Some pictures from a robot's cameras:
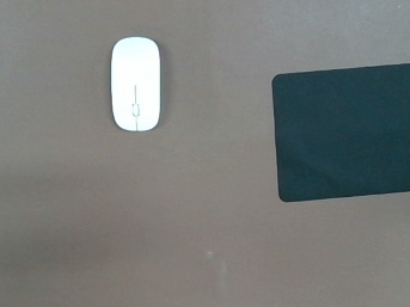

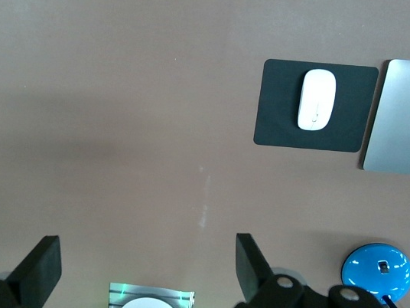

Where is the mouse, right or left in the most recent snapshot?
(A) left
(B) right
(B) right
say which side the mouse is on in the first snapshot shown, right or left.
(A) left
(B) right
(A) left
